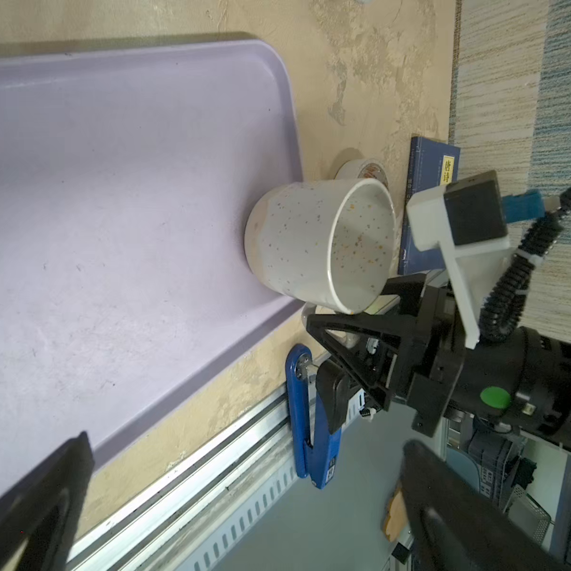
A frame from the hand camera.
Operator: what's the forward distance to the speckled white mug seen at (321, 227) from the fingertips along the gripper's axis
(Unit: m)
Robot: about 0.132m
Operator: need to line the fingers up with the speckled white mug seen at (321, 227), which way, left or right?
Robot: right
